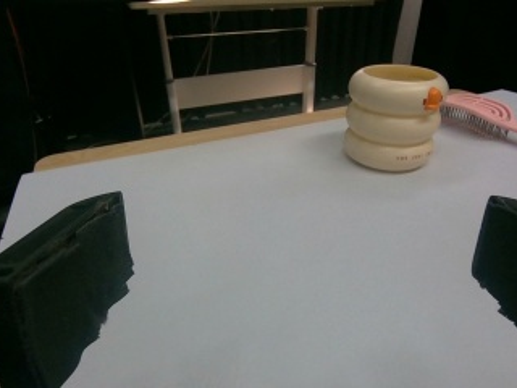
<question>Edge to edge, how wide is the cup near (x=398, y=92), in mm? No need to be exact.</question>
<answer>Somewhere near 96 millimetres.</answer>
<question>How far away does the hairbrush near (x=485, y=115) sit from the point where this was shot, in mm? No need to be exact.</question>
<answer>Roughly 466 millimetres.</answer>
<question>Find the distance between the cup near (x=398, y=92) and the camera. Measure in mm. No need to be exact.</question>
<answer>Somewhere near 345 millimetres.</answer>
